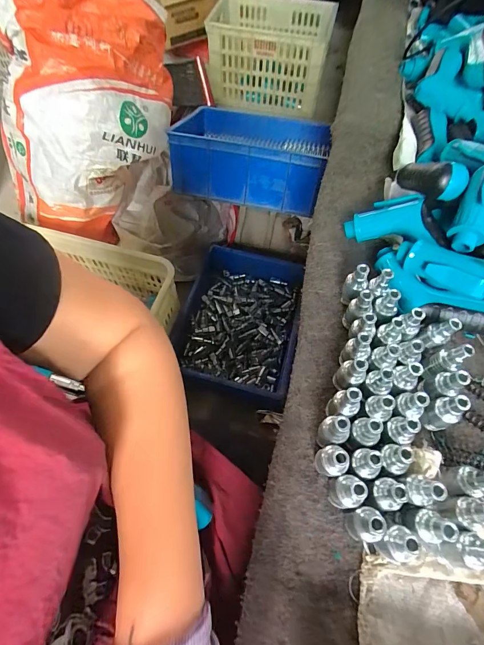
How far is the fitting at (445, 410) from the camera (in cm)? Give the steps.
Edge pixels: (421, 423), (469, 399)
True span ≈ 4.5 cm
Span in the image = sqrt((469 - 421)^2 + (423 - 399)^2) = 54 px
Focal length ≈ 340 px
Depth = focal length * true span / span in the image = 340 * 4.5 / 54 = 28.3 cm
